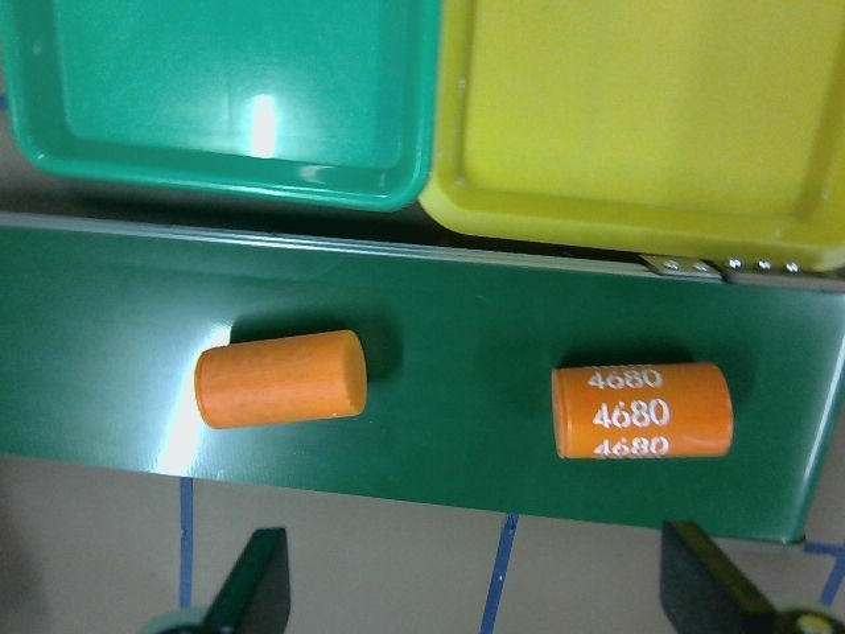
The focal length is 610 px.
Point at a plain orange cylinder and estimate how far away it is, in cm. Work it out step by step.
Location: (309, 377)
Edge pixels: (195, 392), (364, 371)
Span in pixels = sqrt((364 - 195)^2 + (392 - 371)^2) = 170 px
Real span: about 8.9 cm
Distance = focal length * real span / span in pixels = 610 * 8.9 / 170 = 31.9 cm
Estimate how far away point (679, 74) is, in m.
0.344
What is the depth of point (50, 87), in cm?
36.4
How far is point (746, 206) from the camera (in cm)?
36.4
